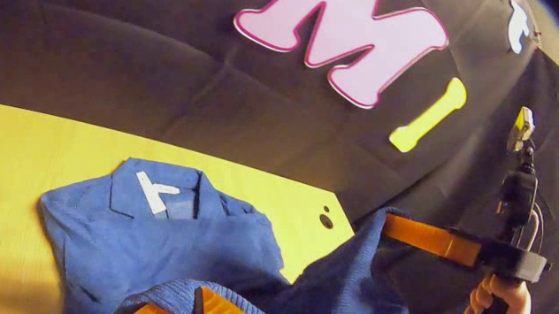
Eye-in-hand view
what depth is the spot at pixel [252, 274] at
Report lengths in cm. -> 42.2 centimetres
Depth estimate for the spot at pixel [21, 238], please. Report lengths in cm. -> 23.8 centimetres
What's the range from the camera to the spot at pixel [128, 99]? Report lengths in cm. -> 44.1 centimetres
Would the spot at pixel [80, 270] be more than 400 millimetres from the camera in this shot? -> no
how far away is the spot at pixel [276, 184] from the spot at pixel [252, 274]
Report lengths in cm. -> 32.1 centimetres
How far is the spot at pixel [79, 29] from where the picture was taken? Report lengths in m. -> 0.303 metres
